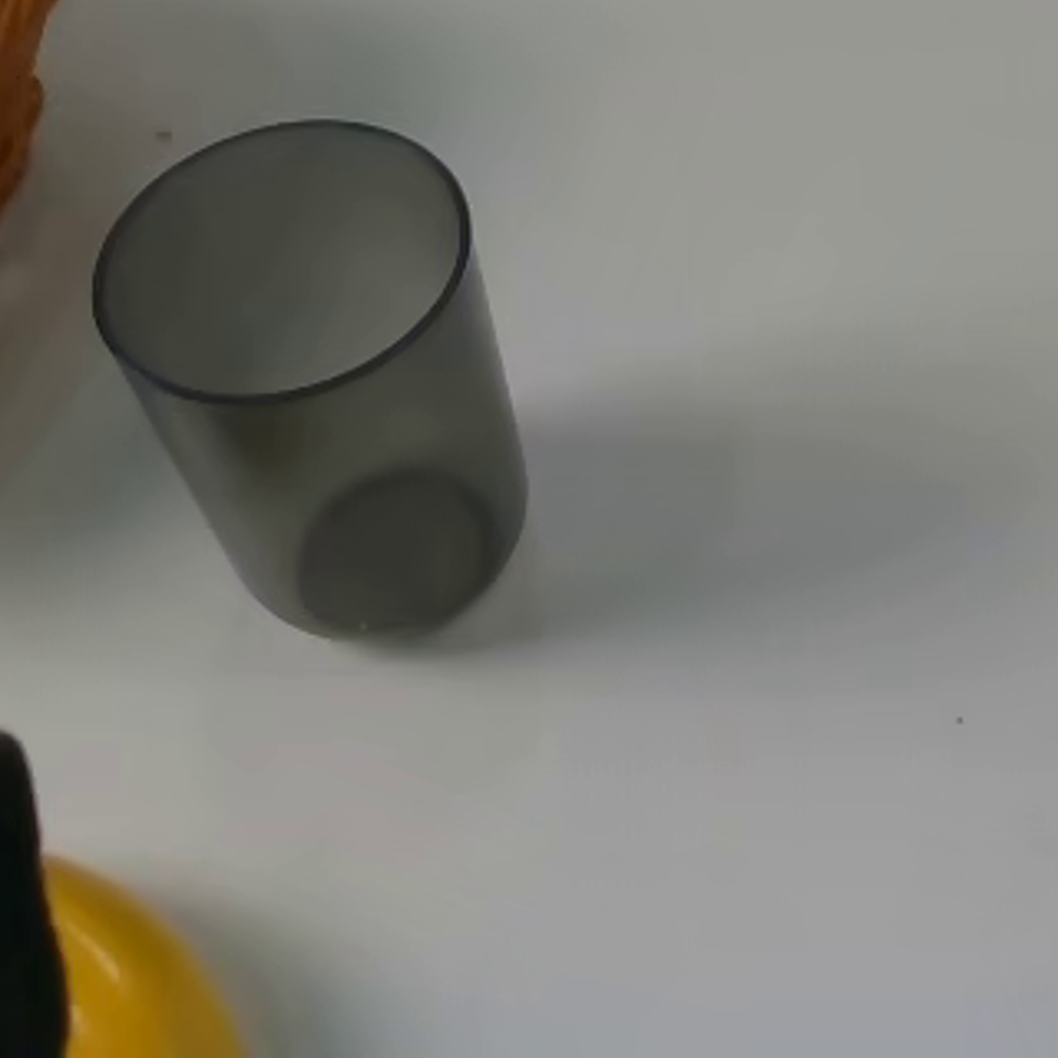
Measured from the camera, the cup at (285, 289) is 40 cm away.
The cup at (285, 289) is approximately 6 cm in width.
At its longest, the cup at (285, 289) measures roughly 10 cm.
